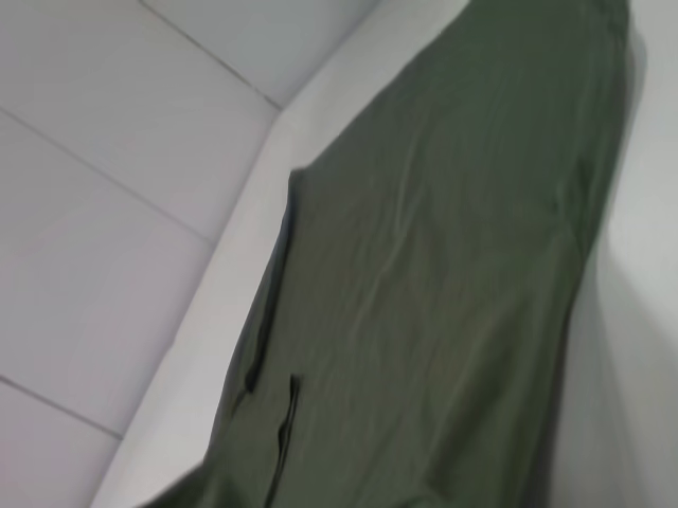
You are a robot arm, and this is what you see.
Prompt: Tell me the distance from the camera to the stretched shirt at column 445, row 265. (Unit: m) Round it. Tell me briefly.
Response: It's about 0.45 metres away.

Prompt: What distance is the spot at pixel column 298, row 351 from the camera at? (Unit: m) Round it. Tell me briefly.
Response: Its depth is about 0.58 metres.

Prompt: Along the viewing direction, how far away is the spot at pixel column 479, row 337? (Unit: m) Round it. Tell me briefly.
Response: Roughly 0.37 metres from the viewpoint.

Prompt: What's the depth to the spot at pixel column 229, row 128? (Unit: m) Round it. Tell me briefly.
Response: 1.36 metres, roughly.

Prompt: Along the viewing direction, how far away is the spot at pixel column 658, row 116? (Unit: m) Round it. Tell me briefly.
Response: I'd say 0.36 metres.

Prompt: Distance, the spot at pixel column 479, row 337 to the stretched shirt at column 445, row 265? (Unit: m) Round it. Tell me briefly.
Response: Around 0.09 metres, point to point.

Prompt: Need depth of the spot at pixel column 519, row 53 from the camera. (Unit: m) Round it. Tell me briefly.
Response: Approximately 0.54 metres.

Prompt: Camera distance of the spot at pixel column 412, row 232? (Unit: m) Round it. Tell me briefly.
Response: Its depth is about 0.52 metres.

